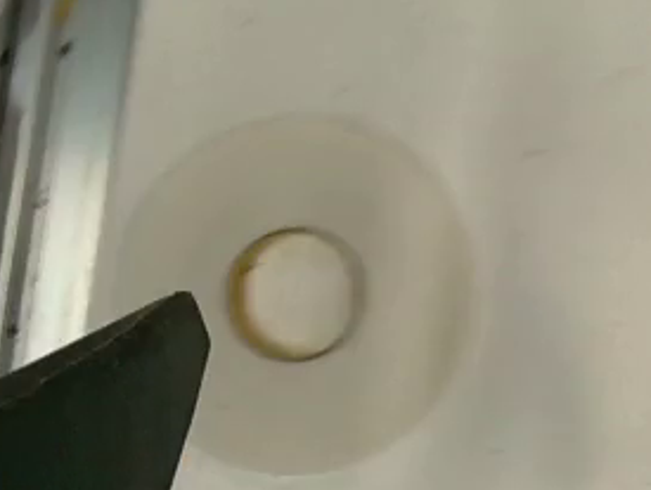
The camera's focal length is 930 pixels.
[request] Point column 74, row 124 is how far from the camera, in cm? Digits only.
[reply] 32.7
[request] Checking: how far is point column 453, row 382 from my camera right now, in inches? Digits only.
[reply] 11.5
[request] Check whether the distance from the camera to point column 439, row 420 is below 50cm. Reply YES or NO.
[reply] YES
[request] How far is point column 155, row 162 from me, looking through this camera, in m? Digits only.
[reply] 0.312
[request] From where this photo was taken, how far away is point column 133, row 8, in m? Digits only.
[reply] 0.319
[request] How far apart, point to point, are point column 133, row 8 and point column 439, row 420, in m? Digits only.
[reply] 0.168
